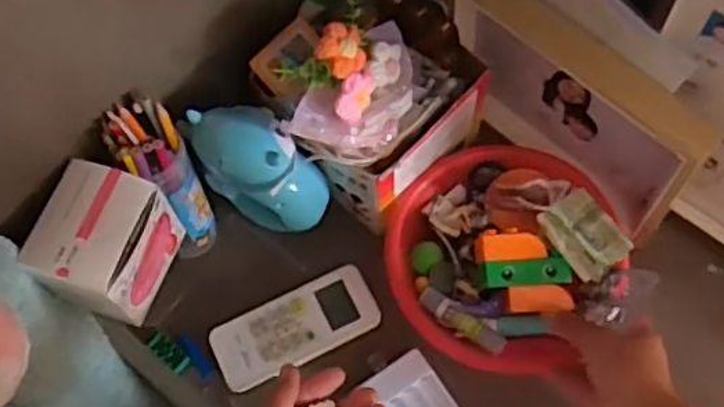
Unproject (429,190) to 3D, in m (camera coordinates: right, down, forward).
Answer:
(0.053, -0.010, 0.627)

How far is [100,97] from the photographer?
0.530 meters

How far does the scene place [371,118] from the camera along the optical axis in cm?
56.6

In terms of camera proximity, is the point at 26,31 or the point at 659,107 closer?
the point at 26,31

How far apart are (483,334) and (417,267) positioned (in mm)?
71

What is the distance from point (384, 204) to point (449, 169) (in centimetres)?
6.2

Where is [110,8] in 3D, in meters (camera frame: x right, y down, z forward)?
(-0.155, -0.120, 0.494)

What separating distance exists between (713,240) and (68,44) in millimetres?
500

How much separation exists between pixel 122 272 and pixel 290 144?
14.7cm

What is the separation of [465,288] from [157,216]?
9.47 inches

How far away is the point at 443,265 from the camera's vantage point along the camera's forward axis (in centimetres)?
62.7

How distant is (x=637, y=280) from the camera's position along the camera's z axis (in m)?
0.566

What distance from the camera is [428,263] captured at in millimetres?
619

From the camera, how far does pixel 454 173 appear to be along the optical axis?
2.090ft

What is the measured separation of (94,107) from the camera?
20.90 inches

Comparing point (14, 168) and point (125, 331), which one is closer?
point (14, 168)

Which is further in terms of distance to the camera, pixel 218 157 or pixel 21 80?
pixel 218 157

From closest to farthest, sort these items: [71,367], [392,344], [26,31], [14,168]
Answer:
[26,31]
[14,168]
[71,367]
[392,344]

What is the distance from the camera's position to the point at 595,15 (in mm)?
529

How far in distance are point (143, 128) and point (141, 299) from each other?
0.117 metres

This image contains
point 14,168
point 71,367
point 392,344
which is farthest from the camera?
point 392,344

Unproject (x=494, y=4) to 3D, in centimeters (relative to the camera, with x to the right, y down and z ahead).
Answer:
(9.4, -14.1, 57.0)

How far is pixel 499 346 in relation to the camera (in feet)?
1.936
